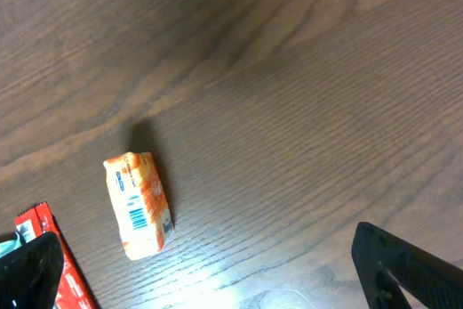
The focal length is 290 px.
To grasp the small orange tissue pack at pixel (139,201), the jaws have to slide left.
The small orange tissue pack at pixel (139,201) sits 20.4 cm from the camera.
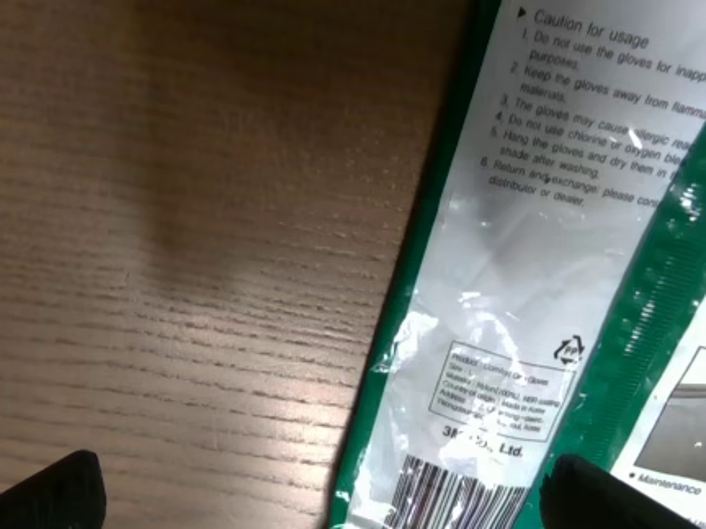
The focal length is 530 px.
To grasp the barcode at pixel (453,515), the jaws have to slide right.
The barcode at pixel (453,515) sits 15.2 cm from the camera.
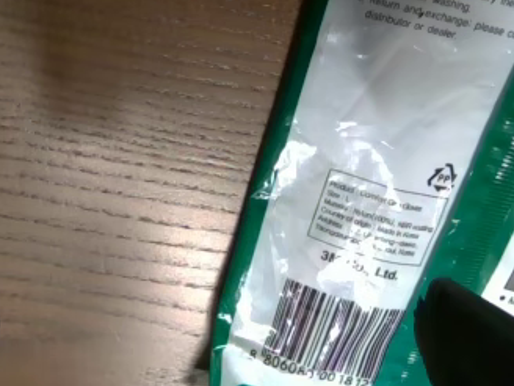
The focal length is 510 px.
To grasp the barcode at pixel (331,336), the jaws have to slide right.
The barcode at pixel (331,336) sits 15.2 cm from the camera.
